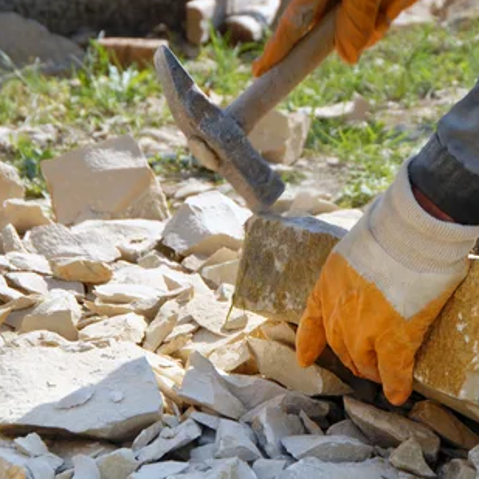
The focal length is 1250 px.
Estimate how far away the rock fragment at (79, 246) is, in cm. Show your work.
Endpoints: (29, 241), (116, 245)
True span ≈ 20.9 cm
Span in pixels = sqrt((116 - 29)^2 + (245 - 241)^2) = 87 px
Depth = focal length * true span / span in pixels = 1250 * 20.9 / 87 = 300.3 cm
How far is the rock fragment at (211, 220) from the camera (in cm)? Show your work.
Endpoints: (166, 223), (245, 223)
True span ≈ 19.6 cm
Span in pixels = 245 - 166 = 79 px
Depth = focal length * true span / span in pixels = 1250 * 19.6 / 79 = 310.1 cm
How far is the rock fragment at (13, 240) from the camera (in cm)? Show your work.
Endpoints: (9, 223), (23, 252)
True span ≈ 7.9 cm
Span in pixels = sqrt((23 - 9)^2 + (252 - 223)^2) = 32 px
Depth = focal length * true span / span in pixels = 1250 * 7.9 / 32 = 308.6 cm
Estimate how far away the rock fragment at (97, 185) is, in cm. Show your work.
Endpoints: (44, 181), (158, 182)
True span ≈ 30.7 cm
Span in pixels = sqrt((158 - 44)^2 + (182 - 181)^2) = 114 px
Depth = focal length * true span / span in pixels = 1250 * 30.7 / 114 = 336.6 cm
